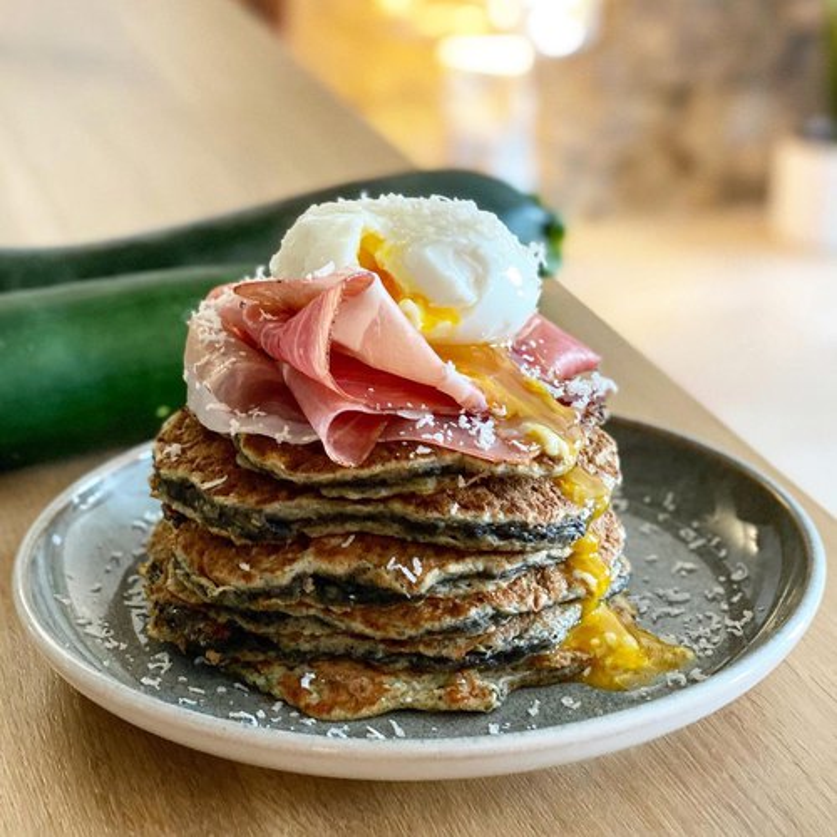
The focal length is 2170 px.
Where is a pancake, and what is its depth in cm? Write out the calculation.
Position in the image: (387, 613)
Opposite edges: (166, 583), (591, 593)
Size in the image = √((591 - 166)² + (593 - 583)²) = 425 px
True size ≈ 10.4 cm
Distance = focal length · true size / size in the image = 2170 · 10.4 / 425 = 53.1 cm
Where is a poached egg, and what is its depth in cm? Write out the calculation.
Position in the image: (424, 261)
Opposite edges: (293, 225), (538, 295)
Size in the image = √((538 - 293)² + (295 - 225)²) = 255 px
True size ≈ 6.4 cm
Distance = focal length · true size / size in the image = 2170 · 6.4 / 255 = 54.5 cm
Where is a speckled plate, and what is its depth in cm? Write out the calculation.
Position in the image: (678, 588)
Opposite edges: (42, 648), (819, 595)
Size in the image = √((819 - 42)² + (648 - 595)²) = 779 px
True size ≈ 20.3 cm
Distance = focal length · true size / size in the image = 2170 · 20.3 / 779 = 56.5 cm
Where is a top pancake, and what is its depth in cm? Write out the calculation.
Position in the image: (407, 514)
Opposite edges: (153, 484), (591, 514)
Size in the image = √((591 - 153)² + (514 - 484)²) = 439 px
True size ≈ 10.7 cm
Distance = focal length · true size / size in the image = 2170 · 10.7 / 439 = 52.9 cm
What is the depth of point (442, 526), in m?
0.522
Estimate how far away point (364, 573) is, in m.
0.523
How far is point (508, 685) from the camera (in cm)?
53.9
